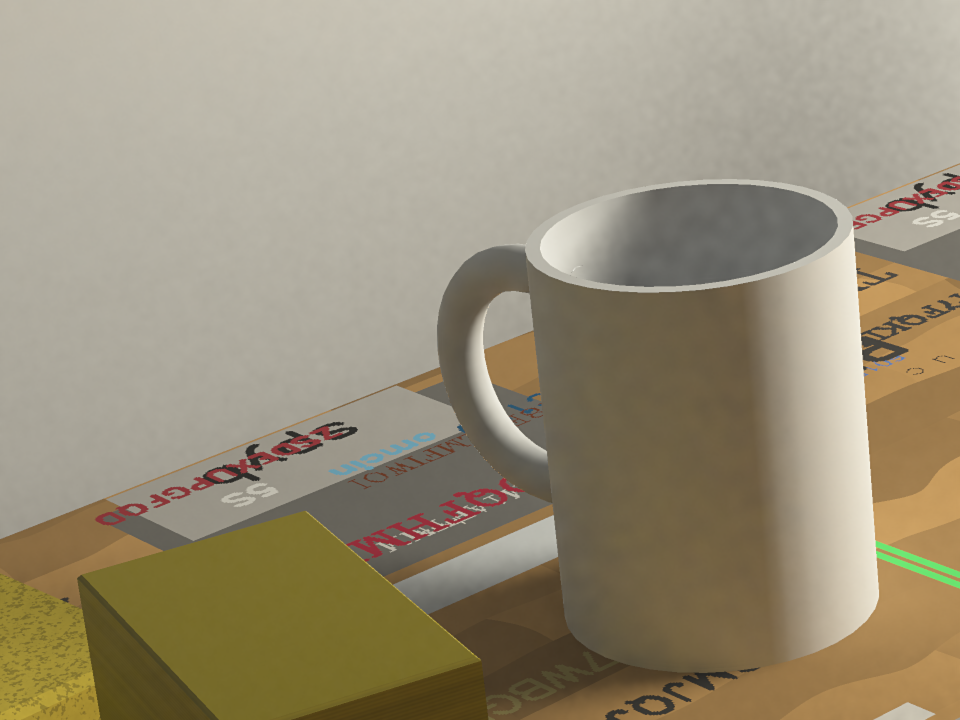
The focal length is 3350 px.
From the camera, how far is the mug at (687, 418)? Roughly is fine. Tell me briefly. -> The mug at (687, 418) sits about 0.65 metres away.
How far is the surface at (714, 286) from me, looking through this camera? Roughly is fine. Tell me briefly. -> It's roughly 0.64 metres from the lens.
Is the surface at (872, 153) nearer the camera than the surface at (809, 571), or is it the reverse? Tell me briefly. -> That would be the surface at (809, 571).
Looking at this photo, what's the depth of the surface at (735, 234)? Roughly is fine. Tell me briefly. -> Close to 0.70 metres.
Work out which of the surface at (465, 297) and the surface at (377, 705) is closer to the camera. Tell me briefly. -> The surface at (377, 705) is in front.
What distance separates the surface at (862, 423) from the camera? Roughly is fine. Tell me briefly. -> 0.67 metres from the camera.
